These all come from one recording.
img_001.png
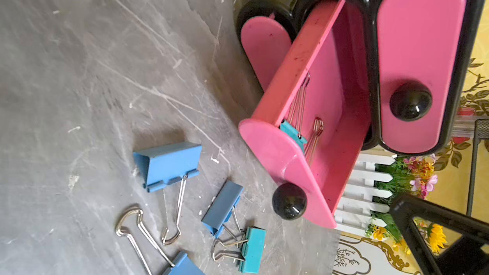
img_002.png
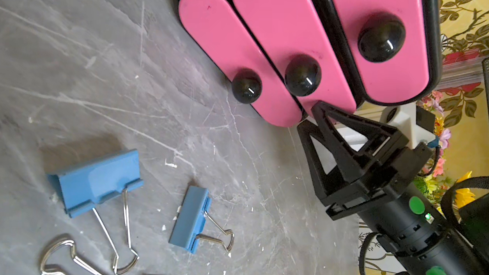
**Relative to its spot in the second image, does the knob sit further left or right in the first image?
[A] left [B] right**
[A] left

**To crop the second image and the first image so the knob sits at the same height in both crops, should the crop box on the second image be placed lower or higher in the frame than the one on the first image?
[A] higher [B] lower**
[A] higher

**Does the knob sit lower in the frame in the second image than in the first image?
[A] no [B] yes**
[A] no

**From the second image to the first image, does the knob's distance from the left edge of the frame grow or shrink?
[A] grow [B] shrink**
[B] shrink

